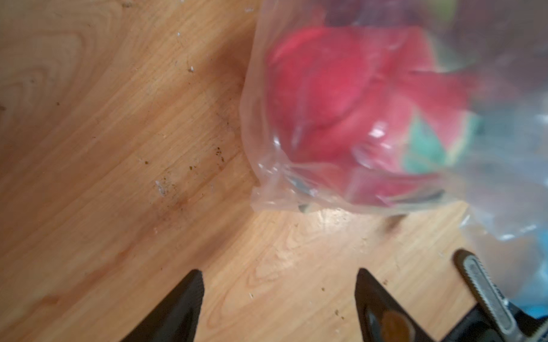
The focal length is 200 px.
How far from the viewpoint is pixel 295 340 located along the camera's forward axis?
176mm

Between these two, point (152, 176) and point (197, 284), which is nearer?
point (197, 284)

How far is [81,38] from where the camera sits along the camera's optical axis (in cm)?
13.9

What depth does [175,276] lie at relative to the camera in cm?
15.9

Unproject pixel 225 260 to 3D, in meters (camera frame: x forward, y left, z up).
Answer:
(0.163, 0.038, -0.067)

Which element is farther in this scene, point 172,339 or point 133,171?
point 133,171

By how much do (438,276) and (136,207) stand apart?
0.269 metres

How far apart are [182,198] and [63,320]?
11.5 cm

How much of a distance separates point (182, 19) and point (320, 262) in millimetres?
208

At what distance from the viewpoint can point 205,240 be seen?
0.160 m

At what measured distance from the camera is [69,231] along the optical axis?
14.7cm

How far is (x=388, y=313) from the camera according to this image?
69 millimetres

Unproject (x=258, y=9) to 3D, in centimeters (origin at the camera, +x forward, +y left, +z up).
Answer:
(15.2, 1.2, 11.6)

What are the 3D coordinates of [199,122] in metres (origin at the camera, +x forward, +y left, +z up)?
(0.153, 0.056, 0.034)

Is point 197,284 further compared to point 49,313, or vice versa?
point 49,313

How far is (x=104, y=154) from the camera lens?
14.6 cm

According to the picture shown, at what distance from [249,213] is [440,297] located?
19.8cm

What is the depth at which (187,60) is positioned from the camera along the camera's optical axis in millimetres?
148

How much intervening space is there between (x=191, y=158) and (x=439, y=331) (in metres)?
0.272

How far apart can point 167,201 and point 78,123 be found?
0.078 m

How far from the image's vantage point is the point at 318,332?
0.584 feet
